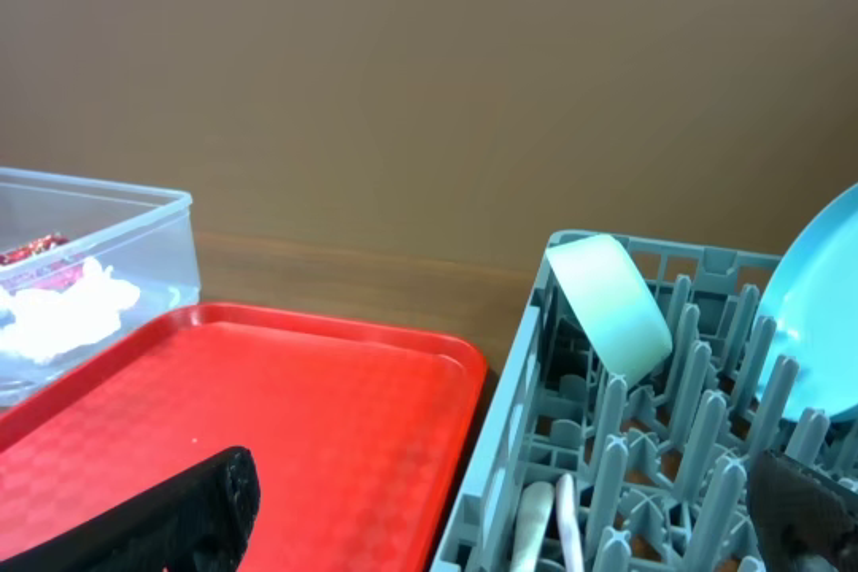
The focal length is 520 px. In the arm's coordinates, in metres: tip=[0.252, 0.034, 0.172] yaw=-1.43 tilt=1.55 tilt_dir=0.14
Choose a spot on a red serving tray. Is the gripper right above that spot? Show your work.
Red serving tray: at (343, 396)
Spot straight below the gripper: below the picture
Gap right in the picture: about -0.112 m
Gap up in the picture: about 0.246 m
Picture right, in the arm's axes = (cos(yaw), sin(yaw)) = (cos(-1.43), sin(-1.43)) = (0.140, -0.990)
Picture up, in the arm's axes = (-sin(yaw), cos(yaw)) = (0.990, 0.140)
Move = gap right * picture right + gap up * picture up = -0.112 * (0.140, -0.990) + 0.246 * (0.990, 0.140) = (0.228, 0.145) m
Goal = tip + move = (0.252, 0.034) + (0.228, 0.145) = (0.480, 0.179) m
Distance to move = sqrt(0.228^2 + 0.145^2) = 0.270 m
Lined up (within 0.02 m)? 0.270 >= 0.02, so no
